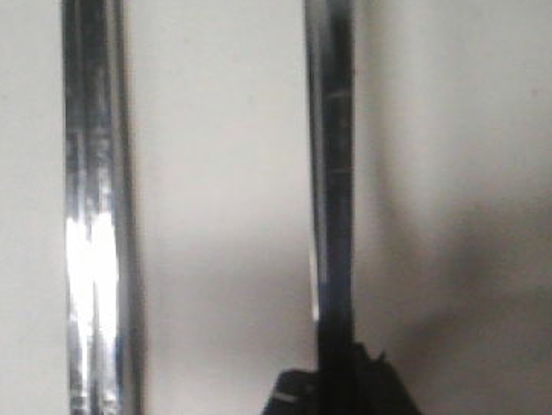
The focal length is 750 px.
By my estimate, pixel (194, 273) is 5.5 inches from the camera.
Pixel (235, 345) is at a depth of 5.5 inches.
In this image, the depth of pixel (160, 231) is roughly 5.6 inches.
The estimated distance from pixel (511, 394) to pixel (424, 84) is 2.1 inches.
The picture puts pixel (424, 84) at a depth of 4.8 inches.
